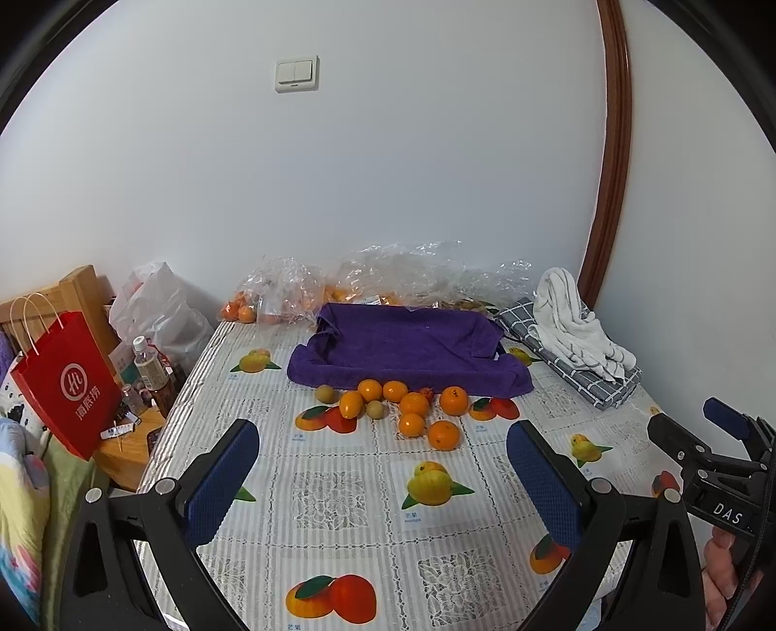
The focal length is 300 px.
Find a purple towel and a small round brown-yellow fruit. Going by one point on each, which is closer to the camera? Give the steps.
Purple towel: at (435, 349), depth ≈ 54.0 cm
Small round brown-yellow fruit: at (324, 393), depth ≈ 40.8 cm
Depths: 40.8 < 54.0
Closer: small round brown-yellow fruit
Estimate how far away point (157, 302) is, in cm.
49.5
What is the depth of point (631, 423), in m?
0.381
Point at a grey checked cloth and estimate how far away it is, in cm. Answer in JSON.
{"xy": [602, 393], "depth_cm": 41.1}
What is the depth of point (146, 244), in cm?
56.4
